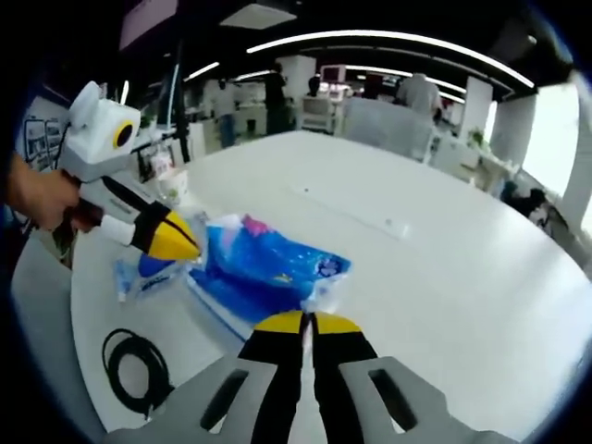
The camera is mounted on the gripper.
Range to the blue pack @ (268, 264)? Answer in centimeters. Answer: about 17.3cm
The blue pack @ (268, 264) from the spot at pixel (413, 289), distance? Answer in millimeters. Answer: about 209mm
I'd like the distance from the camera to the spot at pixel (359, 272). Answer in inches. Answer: about 10.6in
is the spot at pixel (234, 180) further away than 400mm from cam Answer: yes
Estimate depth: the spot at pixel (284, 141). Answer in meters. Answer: about 0.828m
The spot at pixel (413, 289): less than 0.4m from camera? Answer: yes
